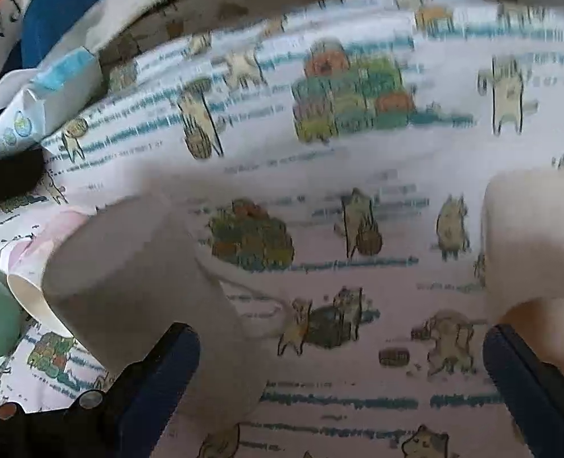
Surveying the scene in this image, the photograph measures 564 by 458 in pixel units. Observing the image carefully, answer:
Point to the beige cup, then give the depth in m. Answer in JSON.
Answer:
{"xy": [553, 274], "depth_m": 0.102}

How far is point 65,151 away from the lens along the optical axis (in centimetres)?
26.2

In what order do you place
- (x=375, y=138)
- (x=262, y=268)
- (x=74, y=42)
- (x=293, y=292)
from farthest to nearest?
1. (x=74, y=42)
2. (x=262, y=268)
3. (x=293, y=292)
4. (x=375, y=138)

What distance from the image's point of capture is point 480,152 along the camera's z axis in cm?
19.3

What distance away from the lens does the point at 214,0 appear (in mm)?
305

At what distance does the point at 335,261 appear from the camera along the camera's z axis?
0.245 meters

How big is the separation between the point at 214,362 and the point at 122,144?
0.182 m

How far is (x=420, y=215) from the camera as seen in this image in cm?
22.5

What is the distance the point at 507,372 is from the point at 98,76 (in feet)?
1.379

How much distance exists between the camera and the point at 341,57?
0.588ft

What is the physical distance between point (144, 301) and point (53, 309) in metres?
0.043

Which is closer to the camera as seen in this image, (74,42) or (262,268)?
(262,268)

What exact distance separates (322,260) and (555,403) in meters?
0.200

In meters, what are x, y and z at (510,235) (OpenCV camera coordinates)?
(0.105, 0.003, 0.137)

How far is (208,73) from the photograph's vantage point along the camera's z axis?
0.203m

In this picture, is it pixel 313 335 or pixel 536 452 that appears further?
pixel 313 335

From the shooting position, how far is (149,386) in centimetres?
8.1

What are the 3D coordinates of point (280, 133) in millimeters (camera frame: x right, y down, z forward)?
(-2, -60, 216)

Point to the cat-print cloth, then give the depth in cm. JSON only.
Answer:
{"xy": [371, 411], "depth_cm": 14.9}
